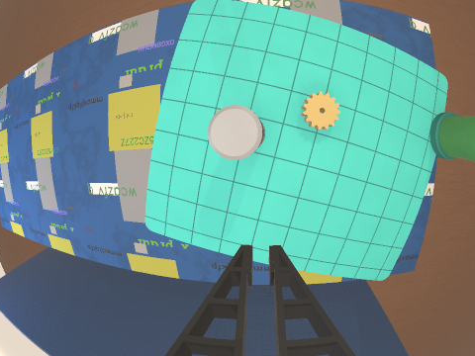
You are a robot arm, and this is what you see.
Prompt: How far left/right must the TCP travel to sit in line with the gear?
(1) left 0.094 meters
(2) right 0.094 meters
Response: (2) right 0.094 meters

Prompt: How far above or below the gripper's pointing line is the can in the wrist camera image?
(1) up 0.048 meters
(2) down 0.048 meters
Response: (1) up 0.048 meters

Prompt: What's the left-right and up-down distance between where the gripper is pointing and point (356, 256)?
(1) right 0.177 meters and up 0.193 meters
(2) left 0.177 meters and up 0.193 meters
(3) left 0.177 meters and down 0.193 meters
(4) right 0.177 meters and down 0.193 meters
Response: (4) right 0.177 meters and down 0.193 meters

Prompt: Find the gripper displacement, left-right and up-down in the camera view, that aligns it with point (228, 74).
(1) right 0.052 meters and down 0.110 meters
(2) left 0.052 meters and up 0.110 meters
(3) right 0.052 meters and up 0.110 meters
(4) left 0.052 meters and down 0.110 meters
Response: (2) left 0.052 meters and up 0.110 meters

Prompt: How far must you still advance to be level with the can?
(1) 0.333 meters
(2) 0.058 meters
(3) 0.186 meters
(4) 0.104 meters
Response: (4) 0.104 meters

Prompt: By how much should the gripper move forward to bring its tips level with the gear?
(1) 0.215 meters
(2) 0.133 meters
(3) 0.347 meters
Response: (1) 0.215 meters

